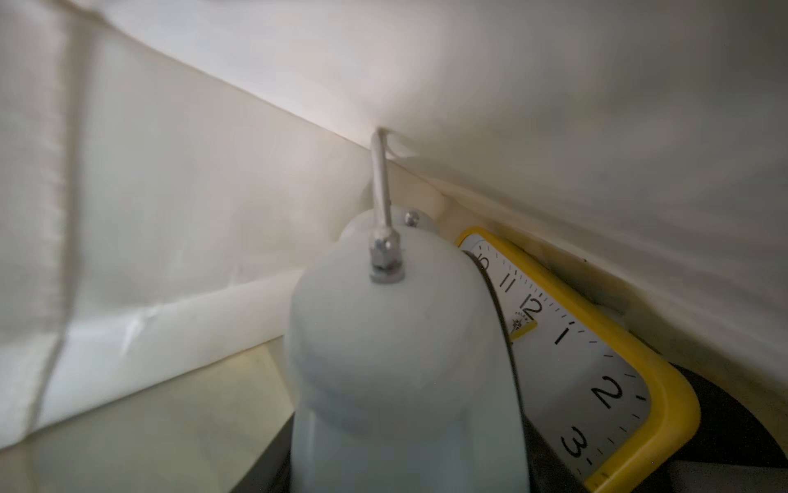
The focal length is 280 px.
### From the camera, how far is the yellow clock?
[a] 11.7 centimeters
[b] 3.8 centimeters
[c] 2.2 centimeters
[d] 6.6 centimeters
[a] 11.7 centimeters

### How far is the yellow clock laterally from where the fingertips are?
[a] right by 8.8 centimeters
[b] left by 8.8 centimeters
[a] right by 8.8 centimeters

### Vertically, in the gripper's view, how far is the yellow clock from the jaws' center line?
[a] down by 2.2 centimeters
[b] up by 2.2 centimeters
[a] down by 2.2 centimeters

